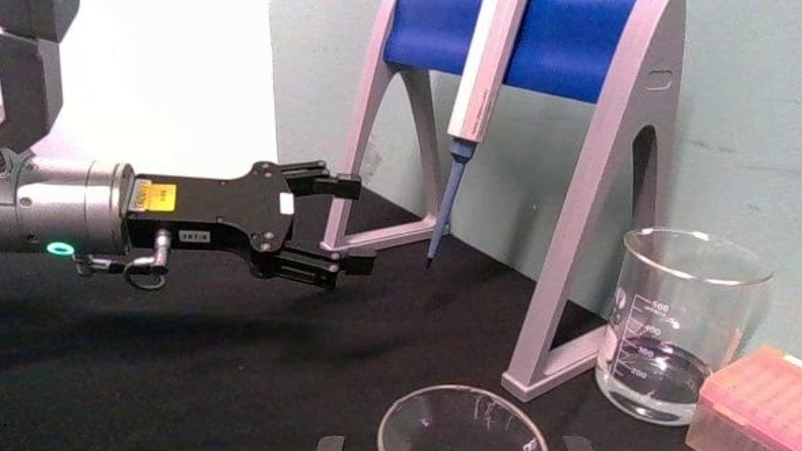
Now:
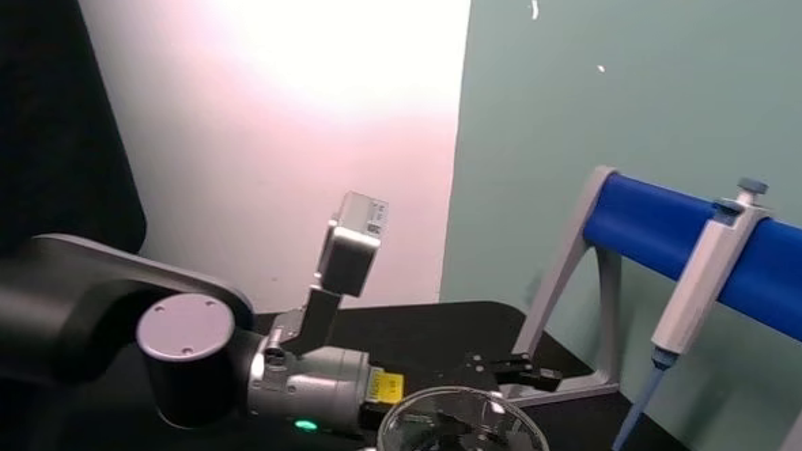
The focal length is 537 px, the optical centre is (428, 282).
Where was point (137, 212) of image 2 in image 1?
out of view
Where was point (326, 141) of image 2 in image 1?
[109, 14]
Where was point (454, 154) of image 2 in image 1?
[268, 28]
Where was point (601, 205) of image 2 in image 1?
[398, 22]
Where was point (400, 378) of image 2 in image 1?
[172, 188]
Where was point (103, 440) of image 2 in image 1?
out of view
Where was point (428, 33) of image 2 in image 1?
out of view
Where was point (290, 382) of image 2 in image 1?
[21, 193]
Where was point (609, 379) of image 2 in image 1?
[438, 222]
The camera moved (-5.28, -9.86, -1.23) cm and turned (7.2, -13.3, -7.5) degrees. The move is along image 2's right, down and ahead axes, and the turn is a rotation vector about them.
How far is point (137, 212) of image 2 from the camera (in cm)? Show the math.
Match in image 1: out of view, so can't triangulate
Estimated depth ≈ 90.6 cm
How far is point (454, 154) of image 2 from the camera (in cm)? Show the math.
Match in image 1: (268, 28)
Lens distortion: small
With the camera's turn undone = (268, 28) rotated by (-7.2, 13.3, 7.5) degrees = (429, 104)
Disparity in y = 104 − 154 = -50 px
Pixels from centre = 104 − 282 = -178 px
Depth = (focal length × move down − pixels from centre × move ahead) ÷ disparity = (537 × (-9.86) − (-178) × (-1.23)) ÷ (-50) = (-5294.82 − 218.94) ÷ (-50) = -5513.76 ÷ (-50) = 110.3 cm
